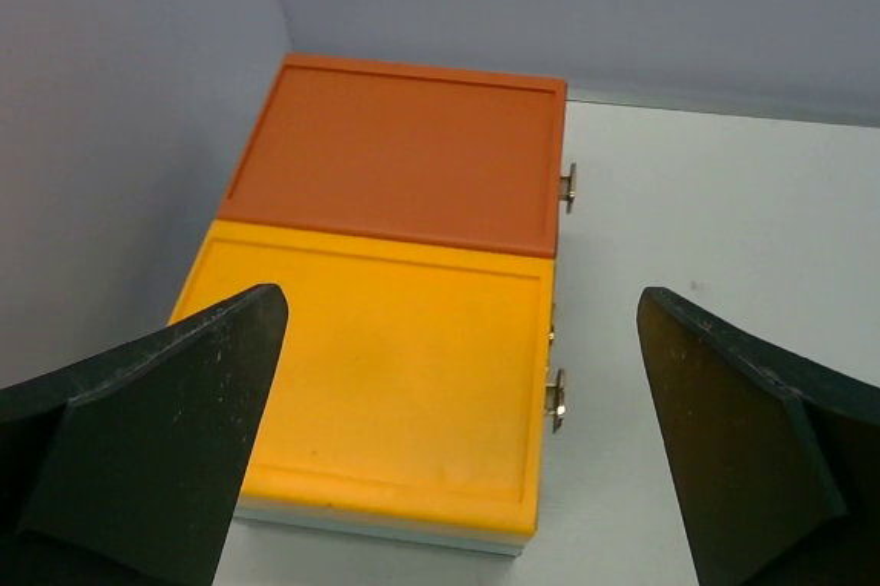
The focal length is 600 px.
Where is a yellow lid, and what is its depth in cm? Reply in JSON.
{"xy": [384, 387], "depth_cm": 34.4}
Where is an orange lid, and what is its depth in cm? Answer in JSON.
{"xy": [407, 149], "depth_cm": 43.5}
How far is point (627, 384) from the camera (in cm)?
57.9
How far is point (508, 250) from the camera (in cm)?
39.0
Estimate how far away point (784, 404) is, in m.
0.078
